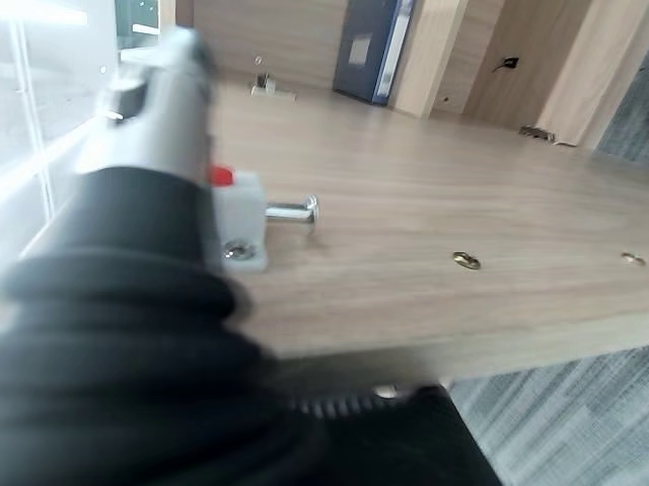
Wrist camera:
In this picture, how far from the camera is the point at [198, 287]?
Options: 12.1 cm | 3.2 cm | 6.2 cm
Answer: 6.2 cm
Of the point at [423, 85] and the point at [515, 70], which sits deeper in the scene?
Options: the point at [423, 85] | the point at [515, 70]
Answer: the point at [515, 70]
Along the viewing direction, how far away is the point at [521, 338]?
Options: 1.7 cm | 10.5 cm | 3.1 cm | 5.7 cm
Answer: 10.5 cm
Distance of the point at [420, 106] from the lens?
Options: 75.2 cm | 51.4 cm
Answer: 51.4 cm
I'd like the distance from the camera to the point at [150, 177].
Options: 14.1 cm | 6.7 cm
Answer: 6.7 cm
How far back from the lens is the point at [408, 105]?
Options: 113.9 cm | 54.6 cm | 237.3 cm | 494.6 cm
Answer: 54.6 cm
